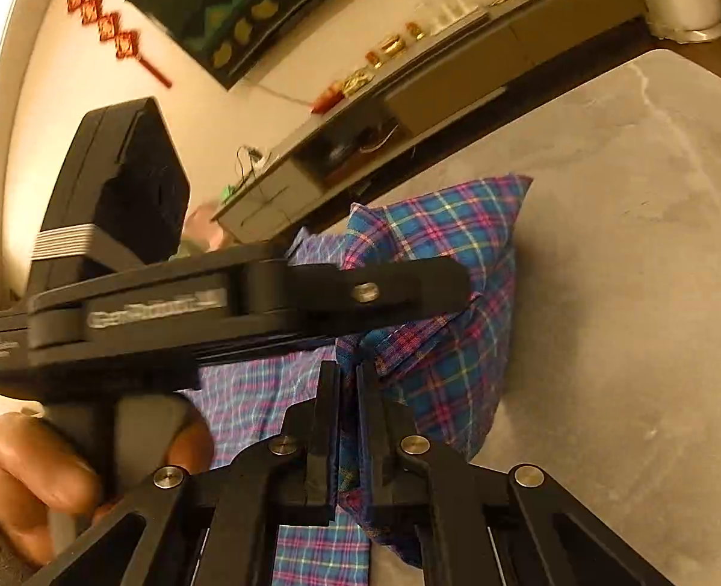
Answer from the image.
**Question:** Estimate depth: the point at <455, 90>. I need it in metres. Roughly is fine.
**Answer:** 1.28 metres

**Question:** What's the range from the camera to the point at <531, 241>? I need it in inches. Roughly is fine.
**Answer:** 13 inches

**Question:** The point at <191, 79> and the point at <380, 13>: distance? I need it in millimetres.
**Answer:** 996 millimetres

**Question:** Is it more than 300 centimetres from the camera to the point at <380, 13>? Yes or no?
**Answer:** No

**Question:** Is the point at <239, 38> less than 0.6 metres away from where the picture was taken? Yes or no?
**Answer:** No

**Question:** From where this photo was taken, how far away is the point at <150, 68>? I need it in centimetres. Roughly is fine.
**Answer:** 144 centimetres

